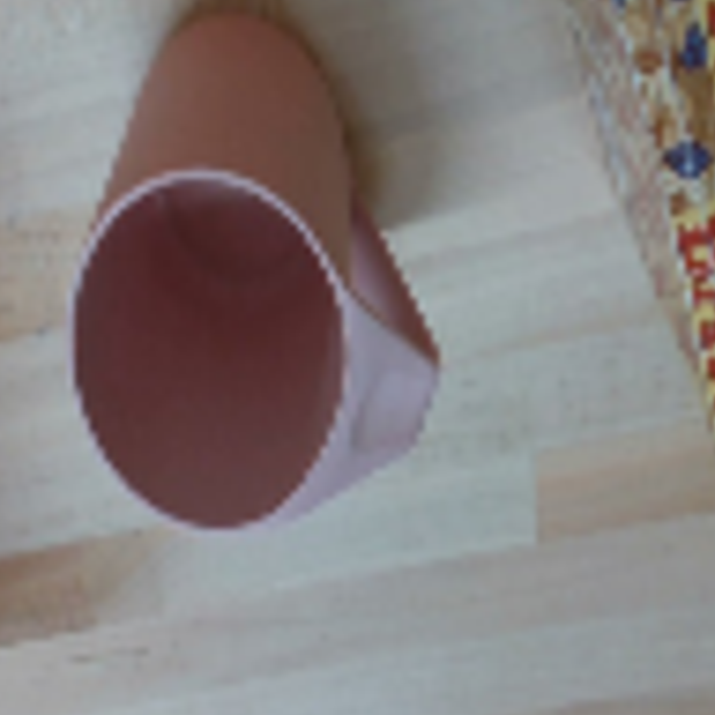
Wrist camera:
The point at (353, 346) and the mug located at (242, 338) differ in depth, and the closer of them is the point at (353, 346).
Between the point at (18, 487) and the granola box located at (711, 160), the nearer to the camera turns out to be the granola box located at (711, 160).
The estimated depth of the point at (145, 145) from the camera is 0.24 m.
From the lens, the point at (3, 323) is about 0.33 m away.
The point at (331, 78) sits 0.30 m from the camera.
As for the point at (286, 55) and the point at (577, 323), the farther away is the point at (577, 323).
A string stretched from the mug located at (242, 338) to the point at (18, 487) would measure 0.11 m.
